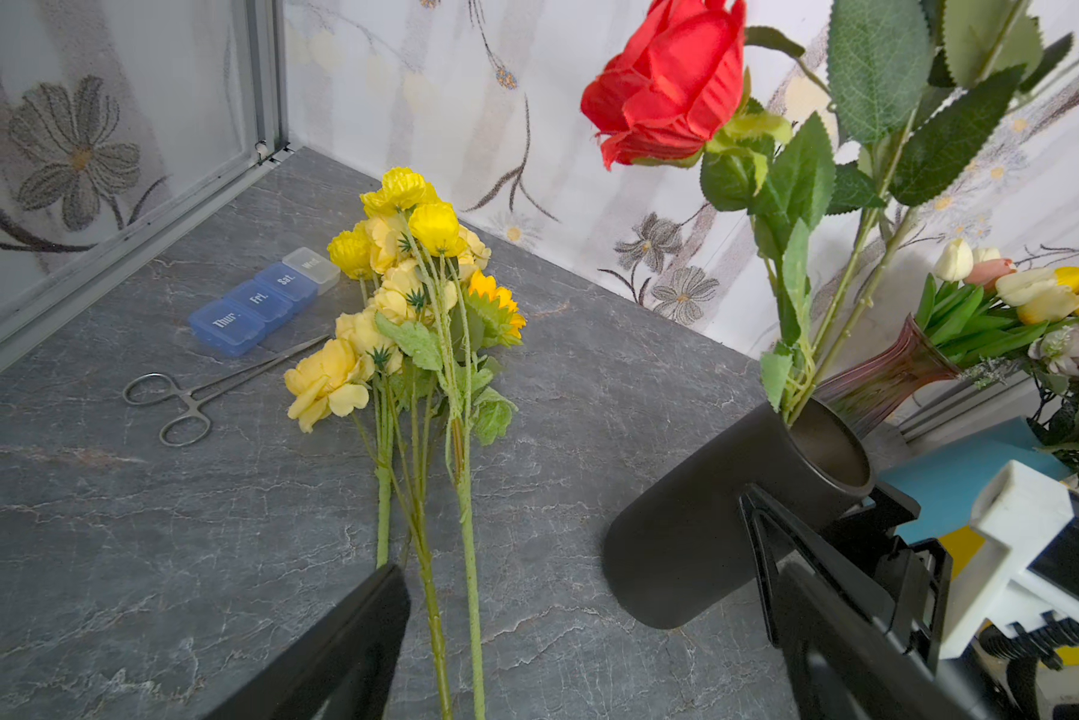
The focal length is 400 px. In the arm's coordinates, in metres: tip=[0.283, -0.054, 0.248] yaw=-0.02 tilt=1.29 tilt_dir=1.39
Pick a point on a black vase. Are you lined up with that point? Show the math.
Black vase: at (675, 552)
Going straight down, the gripper lands at: (402, 704)
Error right in the image ≈ 0.145 m
Error up in the image ≈ 0.075 m
Image right, in the arm's axes = (cos(yaw), sin(yaw)) = (cos(-0.02), sin(-0.02)) = (1.000, -0.020)
Image up, in the arm's axes = (-sin(yaw), cos(yaw)) = (0.020, 1.000)
Move = error right * image right + error up * image up = 0.145 * (1.000, -0.020) + 0.075 * (0.020, 1.000) = (0.146, 0.072) m
New position = tip + move = (0.283, -0.054) + (0.146, 0.072) = (0.429, 0.018) m
Length of the move = sqrt(0.146^2 + 0.072^2) = 0.163 m
Lined up (within 0.02 m)? 0.163 >= 0.02, so no
